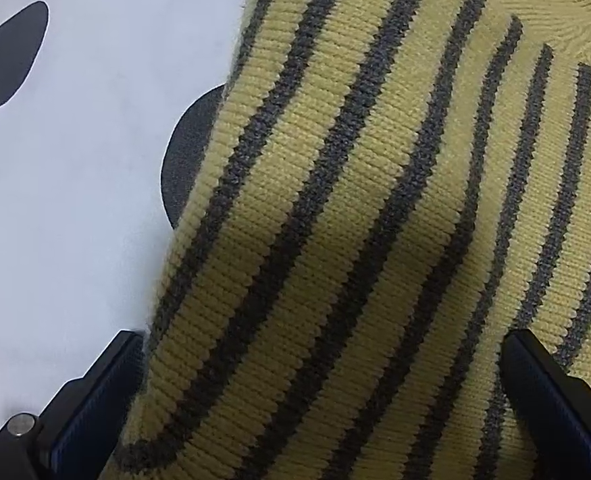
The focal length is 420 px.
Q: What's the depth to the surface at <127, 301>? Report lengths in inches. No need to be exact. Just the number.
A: 4
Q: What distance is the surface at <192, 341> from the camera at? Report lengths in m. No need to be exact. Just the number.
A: 0.08
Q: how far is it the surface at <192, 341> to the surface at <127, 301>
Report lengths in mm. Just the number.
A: 34
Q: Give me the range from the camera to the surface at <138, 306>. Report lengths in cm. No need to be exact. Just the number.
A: 10
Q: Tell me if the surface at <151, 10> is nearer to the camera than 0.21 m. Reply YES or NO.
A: YES
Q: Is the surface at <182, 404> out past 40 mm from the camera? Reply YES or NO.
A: YES
